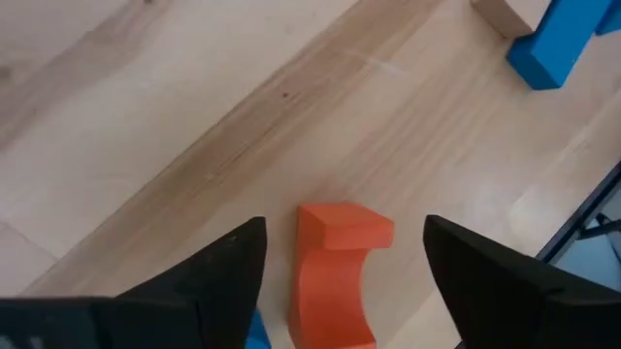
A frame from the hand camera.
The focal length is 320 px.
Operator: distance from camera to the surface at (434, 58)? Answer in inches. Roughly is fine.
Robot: 6 in
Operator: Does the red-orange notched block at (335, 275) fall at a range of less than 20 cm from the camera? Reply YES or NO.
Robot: YES
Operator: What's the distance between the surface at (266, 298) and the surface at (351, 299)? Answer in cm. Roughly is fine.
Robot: 4 cm
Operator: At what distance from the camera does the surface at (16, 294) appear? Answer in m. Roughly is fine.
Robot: 0.11 m
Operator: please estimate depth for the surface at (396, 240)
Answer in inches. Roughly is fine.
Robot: 6 in
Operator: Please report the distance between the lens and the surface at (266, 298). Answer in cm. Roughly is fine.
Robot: 14 cm
